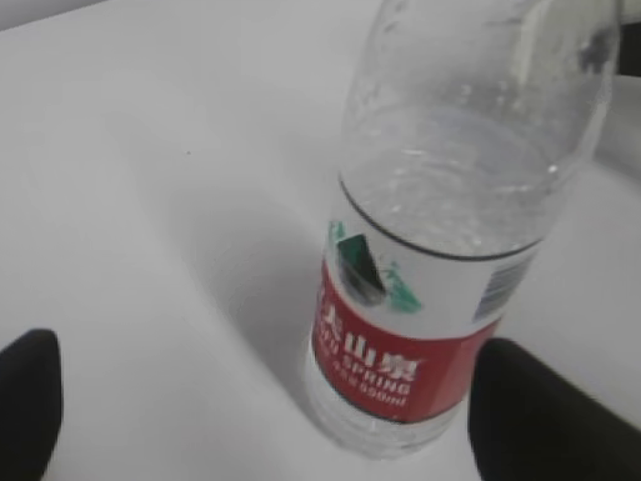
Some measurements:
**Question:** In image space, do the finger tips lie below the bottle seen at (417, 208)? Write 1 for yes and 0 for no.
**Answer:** 1

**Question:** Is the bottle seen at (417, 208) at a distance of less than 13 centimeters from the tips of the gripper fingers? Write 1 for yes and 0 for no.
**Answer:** 1

